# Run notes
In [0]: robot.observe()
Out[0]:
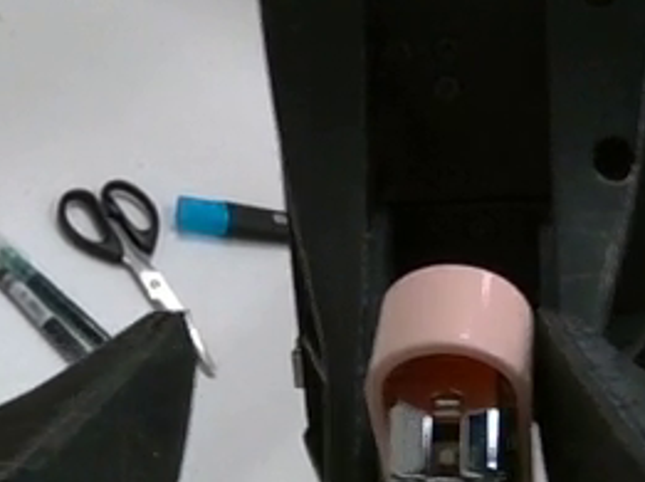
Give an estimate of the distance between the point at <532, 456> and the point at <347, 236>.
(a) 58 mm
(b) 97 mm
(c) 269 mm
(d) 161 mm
a
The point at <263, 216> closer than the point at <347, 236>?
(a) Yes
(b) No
b
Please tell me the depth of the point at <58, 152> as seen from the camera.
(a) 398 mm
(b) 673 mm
b
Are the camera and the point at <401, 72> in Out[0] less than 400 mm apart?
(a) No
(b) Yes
b
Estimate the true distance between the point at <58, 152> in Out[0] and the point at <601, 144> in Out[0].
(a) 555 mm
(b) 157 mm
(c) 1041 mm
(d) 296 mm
a
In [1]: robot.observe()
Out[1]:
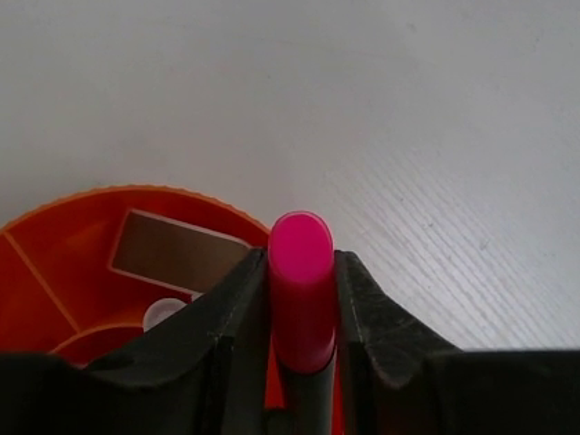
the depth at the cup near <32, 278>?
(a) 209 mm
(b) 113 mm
a
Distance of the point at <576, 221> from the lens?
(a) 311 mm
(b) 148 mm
a
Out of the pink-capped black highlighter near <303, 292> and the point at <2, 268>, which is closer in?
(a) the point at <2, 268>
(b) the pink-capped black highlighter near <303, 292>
b
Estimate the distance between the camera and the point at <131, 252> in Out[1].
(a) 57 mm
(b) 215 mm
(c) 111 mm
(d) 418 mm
b
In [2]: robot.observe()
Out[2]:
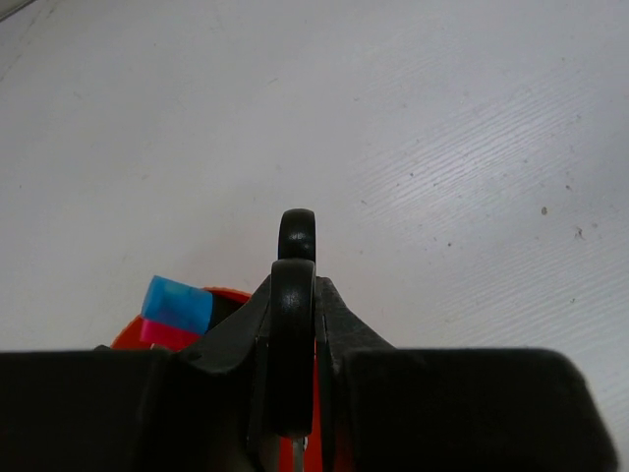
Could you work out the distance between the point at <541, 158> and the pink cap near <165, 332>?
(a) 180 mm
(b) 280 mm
b
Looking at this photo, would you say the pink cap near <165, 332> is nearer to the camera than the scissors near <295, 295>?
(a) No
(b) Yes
a
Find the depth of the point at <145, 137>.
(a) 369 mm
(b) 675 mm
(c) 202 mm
a
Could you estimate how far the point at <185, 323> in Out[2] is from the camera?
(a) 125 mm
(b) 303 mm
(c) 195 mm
c
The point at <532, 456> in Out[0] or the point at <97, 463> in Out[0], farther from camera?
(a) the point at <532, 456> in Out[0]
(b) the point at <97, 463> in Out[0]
a
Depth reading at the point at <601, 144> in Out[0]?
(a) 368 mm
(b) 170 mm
b
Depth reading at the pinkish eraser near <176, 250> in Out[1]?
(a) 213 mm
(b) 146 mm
a
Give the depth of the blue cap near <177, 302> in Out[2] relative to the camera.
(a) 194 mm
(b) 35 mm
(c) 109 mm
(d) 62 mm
a
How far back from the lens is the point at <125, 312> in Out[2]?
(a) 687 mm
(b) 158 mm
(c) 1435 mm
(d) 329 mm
d
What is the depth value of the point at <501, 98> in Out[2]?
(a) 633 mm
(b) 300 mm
b
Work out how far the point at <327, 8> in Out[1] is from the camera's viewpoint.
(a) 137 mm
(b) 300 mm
b
